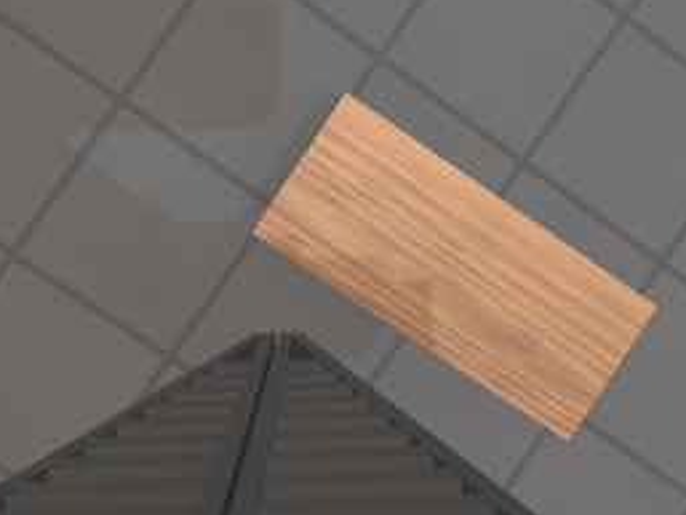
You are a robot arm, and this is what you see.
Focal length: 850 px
Say the depth of pixel (86,228). Round it.

18 cm

Now find how far the block near (452,265) is from pixel (124,257). Round it.

7 cm

Using depth, how far is pixel (113,228) from pixel (375,196)? Round it.

6 cm

How far is pixel (318,116) away from pixel (535,44)? Round it.

5 cm

Give me the range from the camera to the block near (452,265). Round it.

17 cm

I'd like the distance from the camera to pixel (113,228). Round it.

19 cm

At what distance from the camera does pixel (535,44) appear? Round it.

19 cm

